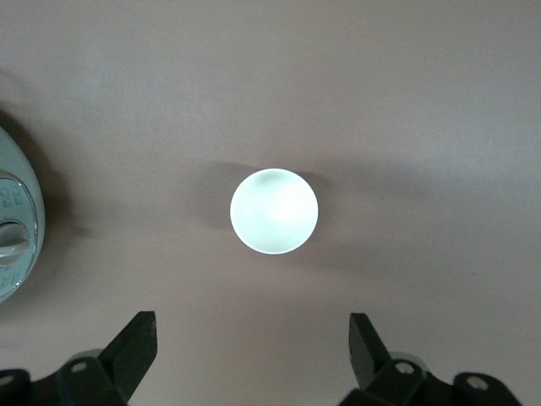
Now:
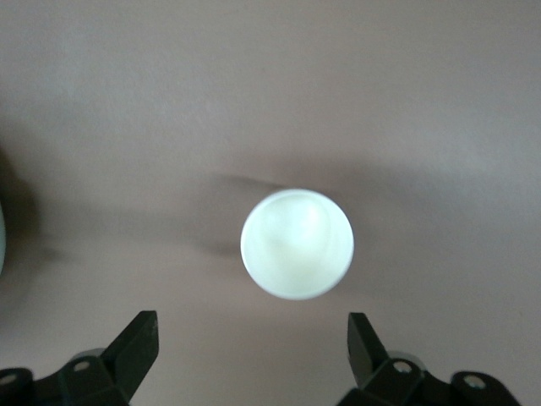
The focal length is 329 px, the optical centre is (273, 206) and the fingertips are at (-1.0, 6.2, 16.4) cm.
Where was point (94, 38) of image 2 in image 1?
[111, 54]
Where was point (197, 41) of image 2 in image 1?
[194, 54]
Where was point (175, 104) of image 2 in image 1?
[177, 105]
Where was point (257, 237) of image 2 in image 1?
[244, 211]
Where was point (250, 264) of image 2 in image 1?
[241, 234]
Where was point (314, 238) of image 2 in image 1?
[294, 213]
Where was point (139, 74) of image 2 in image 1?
[148, 82]
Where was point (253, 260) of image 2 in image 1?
[243, 230]
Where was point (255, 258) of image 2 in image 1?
[245, 229]
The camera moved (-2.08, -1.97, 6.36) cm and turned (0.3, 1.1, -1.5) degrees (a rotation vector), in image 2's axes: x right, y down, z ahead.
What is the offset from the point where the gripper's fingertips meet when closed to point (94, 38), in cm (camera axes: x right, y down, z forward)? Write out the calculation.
Same point in image 1: (111, 54)
Lens distortion: small
With the camera's turn undone = (111, 54) rotated by (-0.3, -1.1, 1.5) degrees = (108, 50)
Shift in x = 108 - 94 = 14 px
Pixels from centre = 108 - 273 = -165 px
Depth = (focal length * move right - pixels from centre * move ahead) / shift = (329 * (-2.08) - (-165) * 6.36) / 14 = (-684.32 - (-1049.4)) / 14 = 365.08 / 14 = 26.1 cm
Right of the camera ≈ -14.4 cm
Down from the camera ≈ -13.5 cm
From the fingertips = (right, down, depth) - fingertips = (-14.4, -13.5, 26.1) - (-1.0, 6.2, 16.4) = (-13.4, -19.7, 9.7) cm
Would closing now pinch that exact spot? no
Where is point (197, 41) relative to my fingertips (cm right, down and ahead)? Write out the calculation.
Same point in image 1: (194, 54)
Lens distortion: small
With the camera's turn undone = (194, 54) rotated by (-0.3, -1.1, 1.5) degrees = (191, 53)
Shift in y = 53 - 41 = 12 px
Pixels from centre = 53 - 206 = -153 px
Depth = (focal length * move down - pixels from centre * move ahead) / shift = (329 * (-1.97) - (-153) * 6.36) / 12 = (-648.13 - (-973.08)) / 12 = 324.95 / 12 = 27.1 cm
Right of the camera = (x - centre x) * depth / focal length = (197 - 273) * 27.1 / 329 = -6.3 cm
Down from the camera = (y - centre y) * depth / focal length = (41 - 206) * 27.1 / 329 = -13.6 cm
From the fingertips = (right, down, depth) - fingertips = (-6.3, -13.6, 27.1) - (-1.0, 6.2, 16.4) = (-5.3, -19.8, 10.7) cm
Would closing now pinch that exact spot? no
